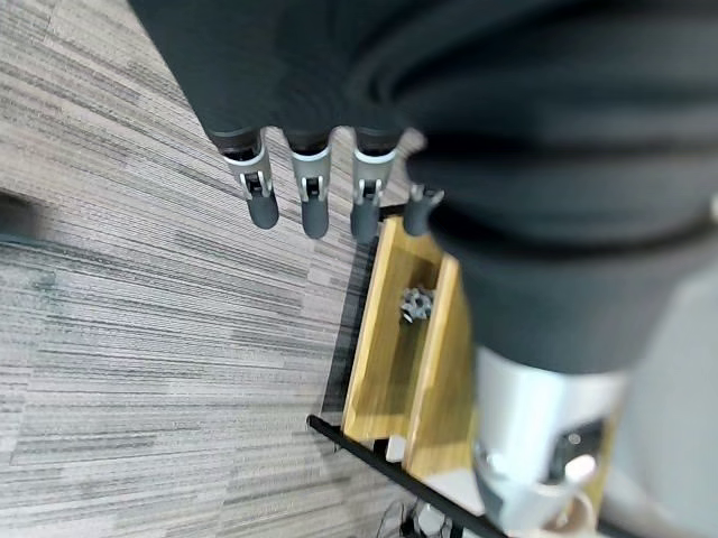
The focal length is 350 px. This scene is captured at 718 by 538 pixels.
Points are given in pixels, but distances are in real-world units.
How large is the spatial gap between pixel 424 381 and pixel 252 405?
37.4cm

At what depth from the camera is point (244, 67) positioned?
2.67 inches

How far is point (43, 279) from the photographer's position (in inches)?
19.96

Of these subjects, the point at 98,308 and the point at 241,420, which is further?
the point at 241,420

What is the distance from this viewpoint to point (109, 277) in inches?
22.19

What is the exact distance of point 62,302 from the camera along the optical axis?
1.723 feet

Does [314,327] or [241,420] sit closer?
[241,420]

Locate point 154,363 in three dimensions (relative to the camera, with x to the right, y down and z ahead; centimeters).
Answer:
(-37.8, 12.7, 62.3)

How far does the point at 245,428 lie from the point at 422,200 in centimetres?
76.8

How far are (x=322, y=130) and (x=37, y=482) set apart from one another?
0.731 m

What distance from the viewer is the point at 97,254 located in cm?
54.9

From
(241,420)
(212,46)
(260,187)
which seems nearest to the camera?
(212,46)

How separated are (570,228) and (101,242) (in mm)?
675

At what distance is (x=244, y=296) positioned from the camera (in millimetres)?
725

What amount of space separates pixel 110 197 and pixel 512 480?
2.209 ft

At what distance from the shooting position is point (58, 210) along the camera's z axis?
0.511 metres

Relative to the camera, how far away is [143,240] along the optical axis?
590mm

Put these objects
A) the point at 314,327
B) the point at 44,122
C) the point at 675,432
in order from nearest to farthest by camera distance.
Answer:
the point at 44,122
the point at 675,432
the point at 314,327

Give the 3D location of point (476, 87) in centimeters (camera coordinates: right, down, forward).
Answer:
(1.4, -2.7, 4.6)

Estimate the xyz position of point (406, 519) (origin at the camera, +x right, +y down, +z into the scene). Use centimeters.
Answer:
(13.1, 78.2, 121.6)

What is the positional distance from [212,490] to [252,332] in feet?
1.080

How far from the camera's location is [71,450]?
1.807 ft
